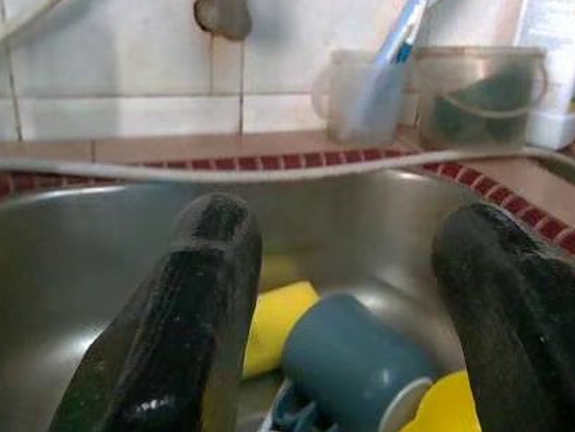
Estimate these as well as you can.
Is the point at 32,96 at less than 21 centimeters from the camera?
no
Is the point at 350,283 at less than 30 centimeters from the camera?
no
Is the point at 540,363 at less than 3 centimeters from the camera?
no
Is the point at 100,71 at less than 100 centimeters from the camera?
yes
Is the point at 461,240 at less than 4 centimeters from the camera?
no
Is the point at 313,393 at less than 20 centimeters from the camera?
no
